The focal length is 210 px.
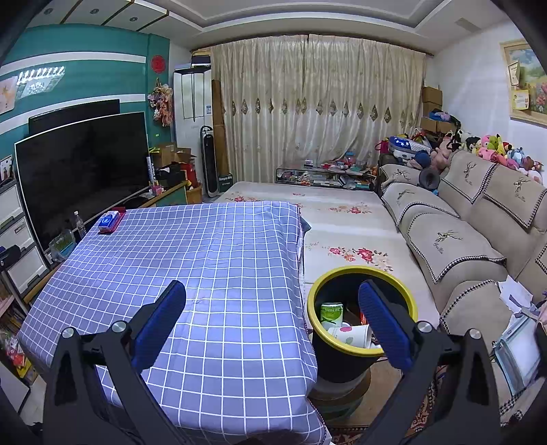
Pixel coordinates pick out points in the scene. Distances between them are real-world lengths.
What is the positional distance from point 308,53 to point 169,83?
6.186 ft

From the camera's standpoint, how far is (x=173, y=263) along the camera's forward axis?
1.343ft

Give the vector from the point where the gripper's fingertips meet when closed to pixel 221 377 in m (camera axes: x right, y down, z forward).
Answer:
(-0.065, 0.156, 0.080)

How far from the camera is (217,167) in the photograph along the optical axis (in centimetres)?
271.5

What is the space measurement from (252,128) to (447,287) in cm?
285.2

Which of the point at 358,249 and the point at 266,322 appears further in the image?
the point at 358,249

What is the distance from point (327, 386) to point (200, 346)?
37.9cm

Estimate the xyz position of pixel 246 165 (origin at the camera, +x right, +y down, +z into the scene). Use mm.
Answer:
(-373, -865, 3015)

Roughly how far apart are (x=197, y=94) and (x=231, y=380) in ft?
9.426

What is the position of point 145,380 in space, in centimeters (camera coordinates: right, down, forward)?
(-16.7, 20.7, 18.2)

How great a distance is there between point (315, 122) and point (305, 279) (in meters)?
2.278

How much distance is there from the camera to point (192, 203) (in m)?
2.422

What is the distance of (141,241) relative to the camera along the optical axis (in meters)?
0.481

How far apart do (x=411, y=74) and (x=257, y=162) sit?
2.629 m

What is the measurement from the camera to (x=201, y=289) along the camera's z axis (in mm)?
349

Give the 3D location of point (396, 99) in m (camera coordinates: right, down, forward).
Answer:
(1.658, -1.669, 2.082)

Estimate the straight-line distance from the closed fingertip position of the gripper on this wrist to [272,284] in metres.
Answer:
0.246

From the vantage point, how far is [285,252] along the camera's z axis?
0.458 meters

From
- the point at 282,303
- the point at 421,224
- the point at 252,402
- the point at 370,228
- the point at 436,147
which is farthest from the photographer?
the point at 436,147

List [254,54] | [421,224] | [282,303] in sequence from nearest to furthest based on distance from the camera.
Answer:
[282,303] < [421,224] < [254,54]

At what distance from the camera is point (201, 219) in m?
0.575

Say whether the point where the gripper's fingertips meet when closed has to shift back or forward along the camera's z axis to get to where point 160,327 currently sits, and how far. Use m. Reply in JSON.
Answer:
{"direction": "back", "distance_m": 0.053}

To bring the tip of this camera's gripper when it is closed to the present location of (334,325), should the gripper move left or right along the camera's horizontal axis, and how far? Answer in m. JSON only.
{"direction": "right", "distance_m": 0.134}

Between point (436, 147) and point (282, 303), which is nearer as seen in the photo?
point (282, 303)

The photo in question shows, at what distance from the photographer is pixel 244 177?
10.171 feet

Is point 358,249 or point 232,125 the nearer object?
point 358,249

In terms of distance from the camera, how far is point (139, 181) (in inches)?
71.97
